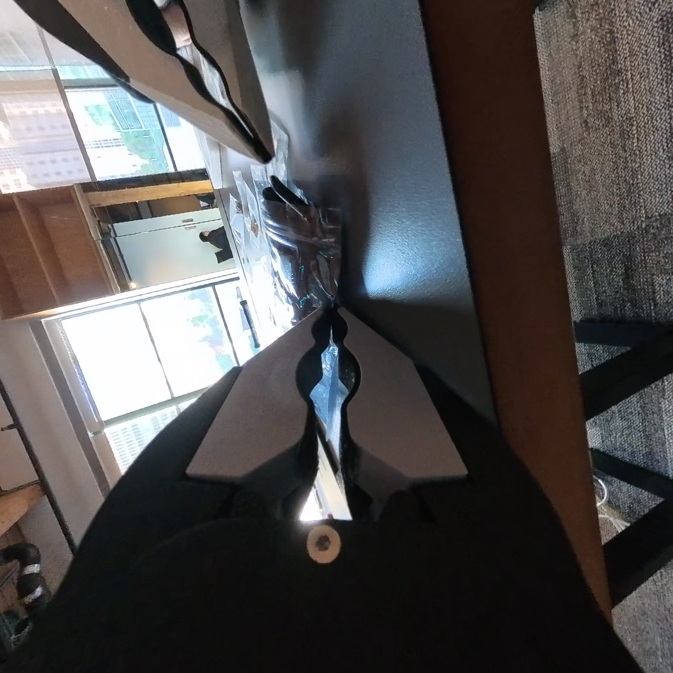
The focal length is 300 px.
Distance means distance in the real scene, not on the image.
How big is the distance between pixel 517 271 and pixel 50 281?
3517mm

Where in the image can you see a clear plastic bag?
(305,250)

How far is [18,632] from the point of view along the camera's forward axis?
7.259 ft

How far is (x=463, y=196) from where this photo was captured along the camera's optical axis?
68mm

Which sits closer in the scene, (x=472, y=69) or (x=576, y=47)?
(x=472, y=69)

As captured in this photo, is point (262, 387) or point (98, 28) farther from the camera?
point (98, 28)

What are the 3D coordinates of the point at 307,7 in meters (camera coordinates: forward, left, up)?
(0.100, 0.010, 0.110)

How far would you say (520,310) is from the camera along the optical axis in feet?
0.241

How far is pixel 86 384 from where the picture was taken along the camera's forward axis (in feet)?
10.133

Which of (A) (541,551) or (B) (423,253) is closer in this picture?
(A) (541,551)

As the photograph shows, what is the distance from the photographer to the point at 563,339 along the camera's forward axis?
0.255ft

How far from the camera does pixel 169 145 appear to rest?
3.285m

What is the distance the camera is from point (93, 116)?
9.882 feet

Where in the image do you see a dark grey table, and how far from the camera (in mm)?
[382, 174], 89 mm

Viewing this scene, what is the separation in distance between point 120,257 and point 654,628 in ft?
12.526

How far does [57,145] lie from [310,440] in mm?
4229

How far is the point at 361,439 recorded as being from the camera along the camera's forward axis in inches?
2.84

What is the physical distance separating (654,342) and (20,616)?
4442mm

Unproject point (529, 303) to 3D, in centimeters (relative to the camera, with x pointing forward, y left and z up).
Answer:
(7.4, -4.7, 0.8)
